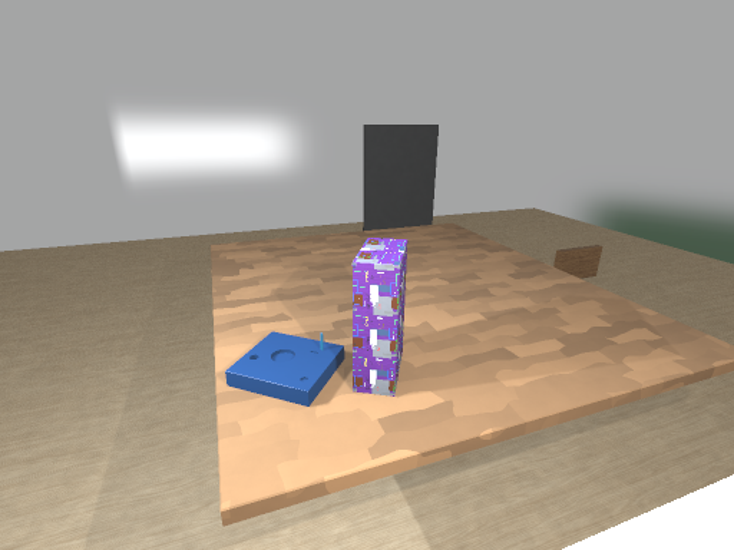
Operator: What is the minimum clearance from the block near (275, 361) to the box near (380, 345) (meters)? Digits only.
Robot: 0.04
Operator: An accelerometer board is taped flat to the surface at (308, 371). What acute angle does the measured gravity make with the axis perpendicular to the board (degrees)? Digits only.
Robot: 2
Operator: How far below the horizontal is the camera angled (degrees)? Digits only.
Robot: 21
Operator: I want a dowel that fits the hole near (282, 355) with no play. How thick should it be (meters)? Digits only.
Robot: 0.05
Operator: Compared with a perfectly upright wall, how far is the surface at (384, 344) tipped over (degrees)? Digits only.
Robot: 0
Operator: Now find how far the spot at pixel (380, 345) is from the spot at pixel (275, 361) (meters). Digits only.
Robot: 0.22
